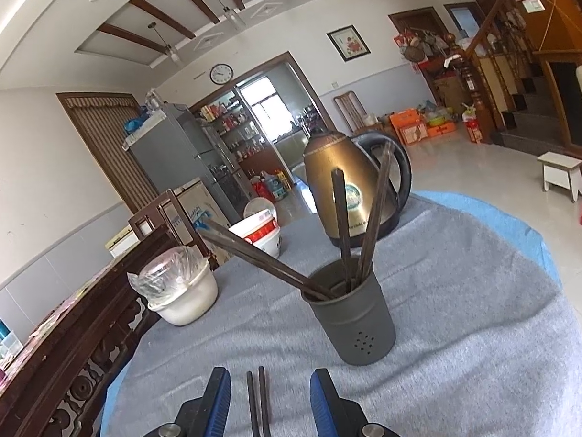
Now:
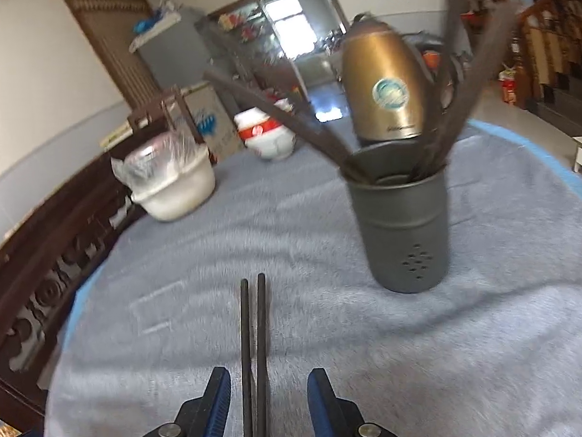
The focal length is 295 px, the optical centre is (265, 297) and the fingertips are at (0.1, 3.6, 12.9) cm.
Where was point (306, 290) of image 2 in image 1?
[294, 374]
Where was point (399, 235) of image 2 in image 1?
[347, 328]
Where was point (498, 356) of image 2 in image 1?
[431, 396]
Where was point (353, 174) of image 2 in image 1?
[311, 292]
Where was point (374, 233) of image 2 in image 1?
[332, 330]
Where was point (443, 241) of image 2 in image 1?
[387, 322]
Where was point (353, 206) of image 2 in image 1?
[315, 314]
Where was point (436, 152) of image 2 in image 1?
[362, 266]
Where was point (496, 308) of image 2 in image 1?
[426, 363]
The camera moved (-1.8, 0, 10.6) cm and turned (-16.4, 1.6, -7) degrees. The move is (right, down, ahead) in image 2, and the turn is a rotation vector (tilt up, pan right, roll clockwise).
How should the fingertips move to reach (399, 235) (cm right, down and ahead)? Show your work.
Match in image 1: (347, 328)
Lens distortion: too large to triangulate
Estimated depth ≈ 18.2 cm
Right of the camera ≈ 9.0 cm
Down from the camera ≈ -4.2 cm
Offset = (right, down, depth) − fingertips = (9.0, -4.2, 18.2) − (0.1, 3.6, 12.9) = (8.9, -7.8, 5.3) cm
Between the fingers? no
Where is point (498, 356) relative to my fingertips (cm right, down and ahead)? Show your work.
Match in image 1: (431, 396)
Lens distortion: too large to triangulate
Estimated depth ≈ 14.9 cm
Right of the camera ≈ 15.6 cm
Down from the camera ≈ 3.9 cm
Offset = (right, down, depth) − fingertips = (15.6, 3.9, 14.9) − (0.1, 3.6, 12.9) = (15.5, 0.3, 2.0) cm
Between the fingers? no
